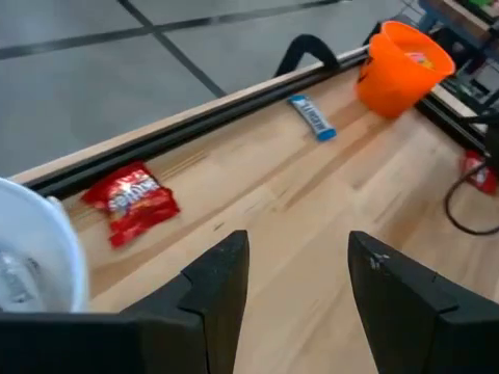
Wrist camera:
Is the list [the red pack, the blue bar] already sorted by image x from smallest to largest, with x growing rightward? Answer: Yes
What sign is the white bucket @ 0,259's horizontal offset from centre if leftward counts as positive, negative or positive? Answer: Positive
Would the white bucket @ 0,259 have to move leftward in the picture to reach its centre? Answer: No
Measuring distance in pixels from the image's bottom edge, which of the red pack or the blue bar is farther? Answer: The blue bar
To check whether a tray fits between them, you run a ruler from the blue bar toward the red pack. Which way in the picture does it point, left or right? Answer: Left
